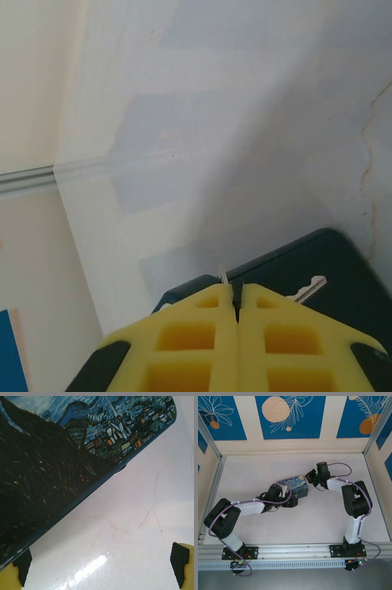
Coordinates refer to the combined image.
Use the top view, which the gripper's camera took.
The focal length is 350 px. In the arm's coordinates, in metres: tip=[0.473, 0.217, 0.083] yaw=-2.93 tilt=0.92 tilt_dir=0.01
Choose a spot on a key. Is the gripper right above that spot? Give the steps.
Key: pixel (310, 286)
Where the gripper would land: (381, 233)
Offset right in the picture ≈ -0.008 m
Offset up in the picture ≈ -0.016 m
Picture right, in the arm's axes = (cos(yaw), sin(yaw)) = (cos(-2.93), sin(-2.93)) = (-0.978, -0.210)
Picture up, in the arm's axes = (-sin(yaw), cos(yaw)) = (0.210, -0.978)
Move = offset right * picture right + offset up * picture up = -0.008 * (-0.978, -0.210) + (-0.016) * (0.210, -0.978) = (0.004, 0.017) m
Target = tip + move = (0.473, 0.217) + (0.004, 0.017) = (0.477, 0.234) m
Length of the move = sqrt(0.004^2 + 0.017^2) = 0.017 m
Lined up (within 0.02 m)? 0.017 < 0.02, so yes
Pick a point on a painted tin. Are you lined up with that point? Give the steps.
Painted tin: pixel (370, 321)
Where the gripper would land: (381, 233)
Offset right in the picture ≈ 0.008 m, ignoring height (the point only appears left of the landing spot because of the viewpoint)
Offset up in the picture ≈ -0.027 m
Picture right, in the arm's axes = (cos(yaw), sin(yaw)) = (cos(-2.93), sin(-2.93)) = (-0.978, -0.210)
Picture up, in the arm's axes = (-sin(yaw), cos(yaw)) = (0.210, -0.978)
Move = offset right * picture right + offset up * picture up = 0.008 * (-0.978, -0.210) + (-0.027) * (0.210, -0.978) = (-0.013, 0.025) m
Target = tip + move = (0.473, 0.217) + (-0.013, 0.025) = (0.460, 0.242) m
Length of the move = sqrt((-0.013)^2 + 0.025^2) = 0.028 m
Lined up (within 0.02 m)? 0.028 >= 0.02, so no
